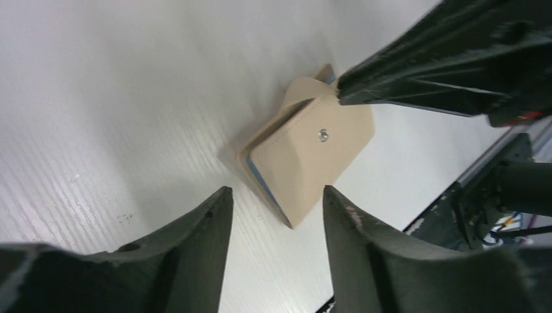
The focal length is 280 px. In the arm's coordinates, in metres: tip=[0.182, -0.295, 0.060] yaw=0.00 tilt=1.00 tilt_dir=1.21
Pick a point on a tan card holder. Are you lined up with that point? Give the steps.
Tan card holder: pixel (299, 152)
Where the gripper would land if lowered vertically: (240, 186)
Gap right in the picture ≈ 0.025 m
Gap up in the picture ≈ 0.022 m
Picture right, in the arm's axes = (cos(yaw), sin(yaw)) = (cos(0.00), sin(0.00)) = (1.000, 0.000)
Picture up, in the arm's axes = (-sin(yaw), cos(yaw)) = (0.000, 1.000)
Move = gap right × picture right + gap up × picture up = 0.025 × (1.000, 0.000) + 0.022 × (0.000, 1.000) = (0.025, 0.022) m
New position = tip + move = (0.182, -0.295) + (0.025, 0.022) = (0.207, -0.273) m
Distance to move = √(0.025² + 0.022²) = 0.033 m
Lined up (within 0.02 m)? 0.033 ≥ 0.02, so no
